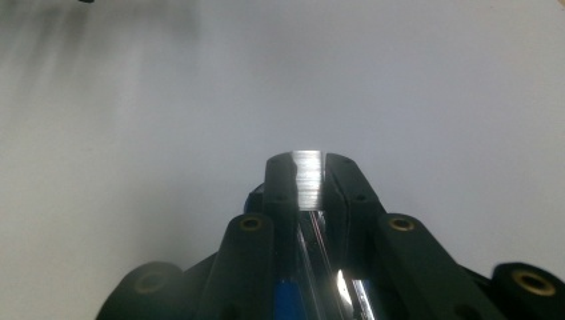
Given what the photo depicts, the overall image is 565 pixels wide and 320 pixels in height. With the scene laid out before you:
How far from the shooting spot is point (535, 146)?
0.173 meters

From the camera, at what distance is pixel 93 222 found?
0.154m

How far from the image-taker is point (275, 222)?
76 mm

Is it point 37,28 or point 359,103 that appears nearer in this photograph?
point 359,103

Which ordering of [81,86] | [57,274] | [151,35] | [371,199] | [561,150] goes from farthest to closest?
[151,35] > [81,86] > [561,150] > [57,274] > [371,199]

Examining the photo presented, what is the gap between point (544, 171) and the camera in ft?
0.539

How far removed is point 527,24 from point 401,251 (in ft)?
0.915

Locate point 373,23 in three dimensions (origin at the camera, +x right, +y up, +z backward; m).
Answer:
(0.077, 0.114, -0.241)

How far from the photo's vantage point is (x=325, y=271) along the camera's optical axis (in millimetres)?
83

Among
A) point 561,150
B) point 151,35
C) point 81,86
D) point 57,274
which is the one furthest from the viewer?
point 151,35

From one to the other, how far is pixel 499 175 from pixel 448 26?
0.460 feet

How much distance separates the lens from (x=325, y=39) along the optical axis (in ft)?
0.757

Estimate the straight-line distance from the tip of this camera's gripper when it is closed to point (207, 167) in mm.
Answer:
79

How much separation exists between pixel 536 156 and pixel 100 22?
340mm

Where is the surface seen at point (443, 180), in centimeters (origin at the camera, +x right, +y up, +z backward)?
(9.1, -1.2, -16.3)

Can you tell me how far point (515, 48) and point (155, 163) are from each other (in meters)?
0.273

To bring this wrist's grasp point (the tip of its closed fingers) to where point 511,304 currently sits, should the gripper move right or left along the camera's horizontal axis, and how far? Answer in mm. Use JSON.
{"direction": "right", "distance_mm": 33}

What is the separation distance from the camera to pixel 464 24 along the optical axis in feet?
0.778

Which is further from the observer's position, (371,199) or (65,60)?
(65,60)

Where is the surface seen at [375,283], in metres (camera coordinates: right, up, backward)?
(0.023, -0.030, -0.071)

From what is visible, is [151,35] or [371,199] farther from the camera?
[151,35]

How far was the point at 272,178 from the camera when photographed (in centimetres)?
8.8

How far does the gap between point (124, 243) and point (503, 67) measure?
273mm

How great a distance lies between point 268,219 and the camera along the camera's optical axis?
70mm

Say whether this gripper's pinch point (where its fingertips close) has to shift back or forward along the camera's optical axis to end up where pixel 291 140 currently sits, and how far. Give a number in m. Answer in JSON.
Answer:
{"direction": "forward", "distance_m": 0.067}

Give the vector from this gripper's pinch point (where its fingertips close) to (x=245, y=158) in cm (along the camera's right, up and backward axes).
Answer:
(-3.0, 0.7, -6.1)

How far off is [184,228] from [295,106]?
0.103 metres
